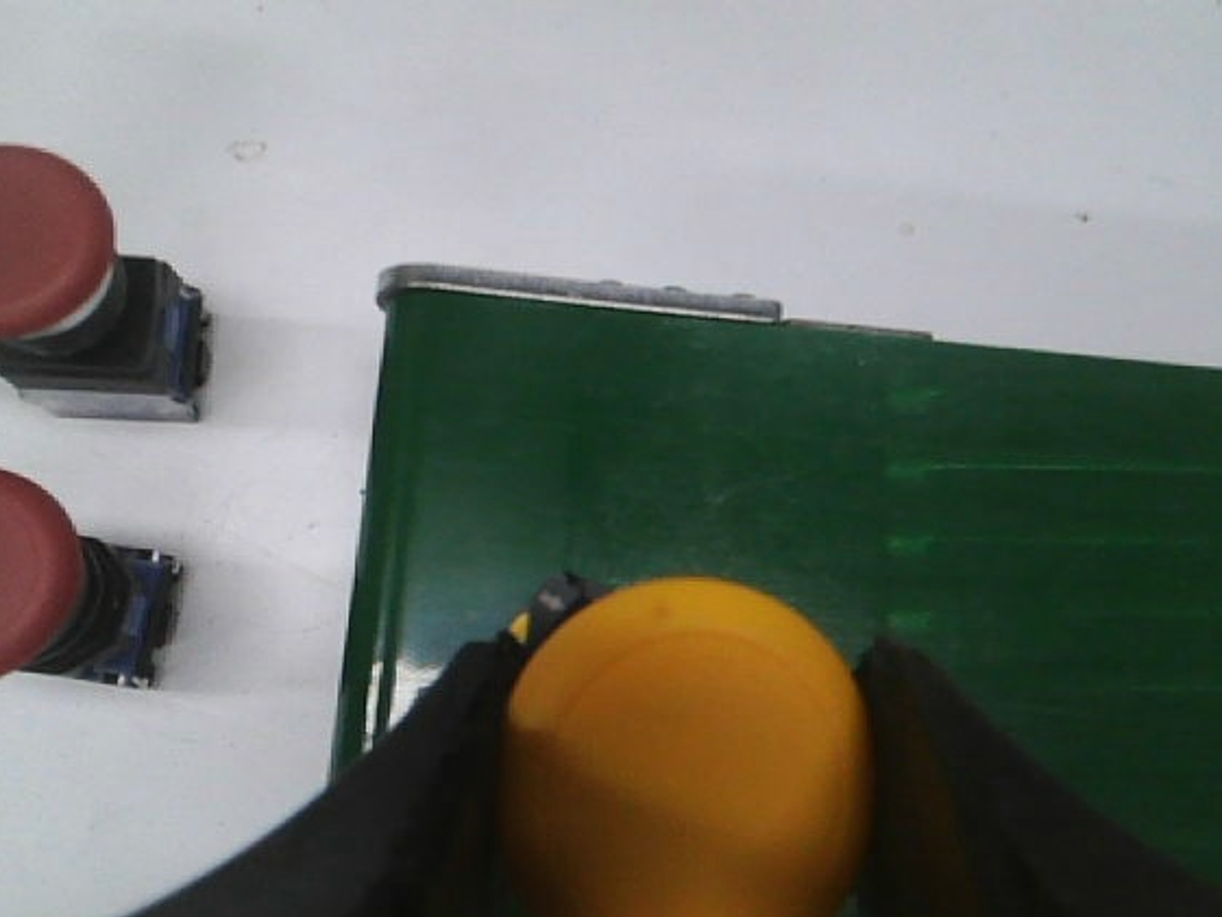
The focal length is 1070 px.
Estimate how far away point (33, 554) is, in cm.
18.1
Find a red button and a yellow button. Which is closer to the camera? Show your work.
Red button: pixel (49, 216), depth ≈ 19.6 cm
Yellow button: pixel (689, 746), depth ≈ 11.0 cm
Depths: 11.0 < 19.6
Closer to the camera: yellow button
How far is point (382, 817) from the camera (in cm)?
8.2
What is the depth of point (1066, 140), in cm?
32.3
